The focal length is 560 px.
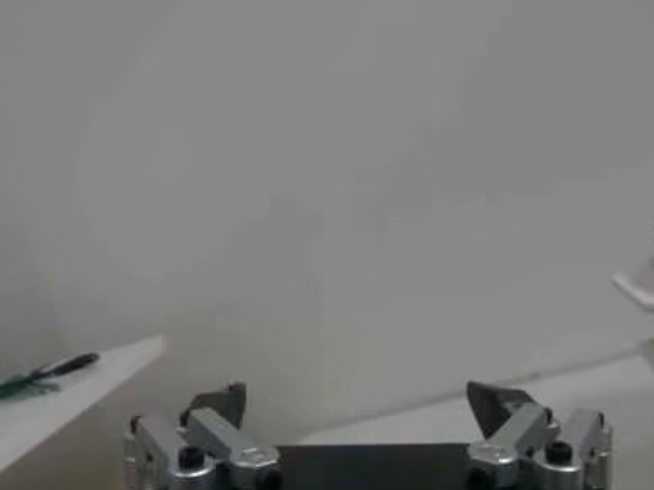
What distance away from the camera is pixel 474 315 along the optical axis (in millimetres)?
731

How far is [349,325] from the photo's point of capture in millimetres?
763

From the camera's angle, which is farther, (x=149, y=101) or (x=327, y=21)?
(x=149, y=101)

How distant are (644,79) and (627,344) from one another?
32.7 centimetres

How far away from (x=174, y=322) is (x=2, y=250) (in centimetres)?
29.2

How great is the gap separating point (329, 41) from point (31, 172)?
18.61 inches

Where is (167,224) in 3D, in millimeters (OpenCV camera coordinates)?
(-225, -28, 785)

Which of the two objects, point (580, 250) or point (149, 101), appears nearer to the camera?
point (580, 250)

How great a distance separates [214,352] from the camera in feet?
2.634

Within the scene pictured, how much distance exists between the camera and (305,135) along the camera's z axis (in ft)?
2.405

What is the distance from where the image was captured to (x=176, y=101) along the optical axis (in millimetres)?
757

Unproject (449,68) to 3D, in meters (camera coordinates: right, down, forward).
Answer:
(0.151, -0.218, 0.690)

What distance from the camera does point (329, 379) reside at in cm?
78.0

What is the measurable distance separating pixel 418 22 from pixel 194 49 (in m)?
0.294

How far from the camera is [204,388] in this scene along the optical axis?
0.815m

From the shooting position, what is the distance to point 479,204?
709 mm

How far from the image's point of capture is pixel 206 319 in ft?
2.614

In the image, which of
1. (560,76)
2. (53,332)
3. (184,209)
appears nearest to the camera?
(560,76)

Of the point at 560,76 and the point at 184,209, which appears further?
the point at 184,209

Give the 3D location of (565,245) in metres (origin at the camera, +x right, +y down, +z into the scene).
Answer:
(0.302, 0.000, 0.698)

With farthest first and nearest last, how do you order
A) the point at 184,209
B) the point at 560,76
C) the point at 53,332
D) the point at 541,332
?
the point at 53,332 > the point at 184,209 > the point at 541,332 > the point at 560,76

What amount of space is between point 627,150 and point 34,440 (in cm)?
70.2

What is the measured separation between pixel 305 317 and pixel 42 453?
0.508 meters
